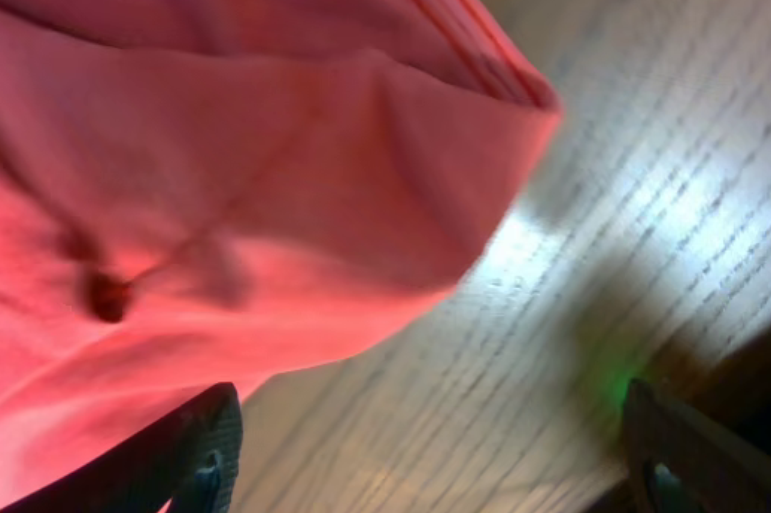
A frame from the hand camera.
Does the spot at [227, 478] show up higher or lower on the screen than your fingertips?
In the image, the spot at [227, 478] appears lower than the fingertips.
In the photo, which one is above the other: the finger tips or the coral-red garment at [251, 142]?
In the photo, the coral-red garment at [251, 142] is above the finger tips.
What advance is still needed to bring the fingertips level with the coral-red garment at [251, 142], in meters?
I'd say 0.045 meters.
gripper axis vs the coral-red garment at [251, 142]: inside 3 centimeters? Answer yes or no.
no
